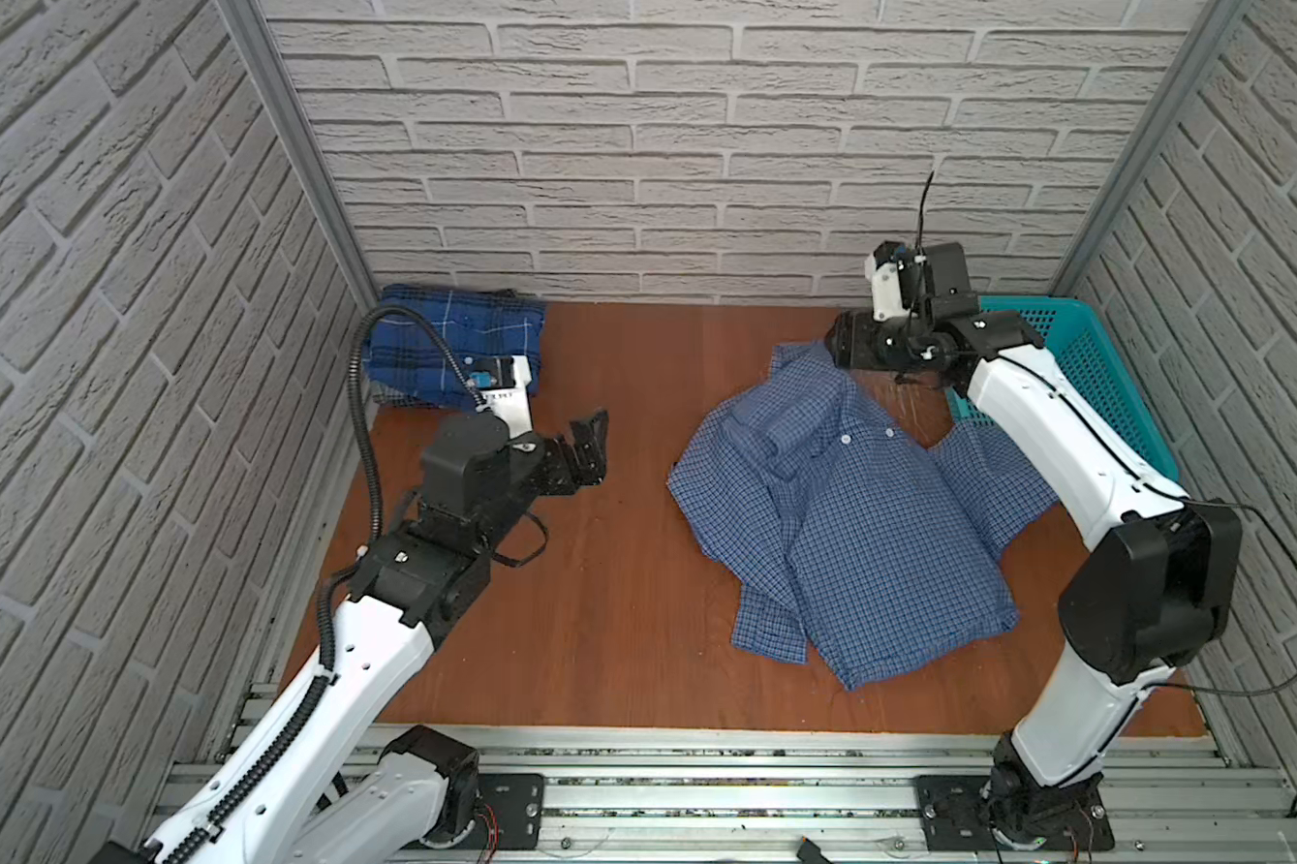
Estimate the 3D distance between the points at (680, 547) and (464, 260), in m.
0.62
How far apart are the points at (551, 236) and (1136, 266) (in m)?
0.91
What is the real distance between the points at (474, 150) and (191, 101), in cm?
34.9
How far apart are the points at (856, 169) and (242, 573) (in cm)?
102.6
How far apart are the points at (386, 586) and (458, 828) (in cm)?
31.9
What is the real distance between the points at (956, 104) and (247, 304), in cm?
99.4
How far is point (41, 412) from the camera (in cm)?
60.0
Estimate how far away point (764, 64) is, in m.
0.95
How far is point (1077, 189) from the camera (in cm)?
110.5
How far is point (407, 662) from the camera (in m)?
0.50
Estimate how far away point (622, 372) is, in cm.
118.9
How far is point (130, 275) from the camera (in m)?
0.71
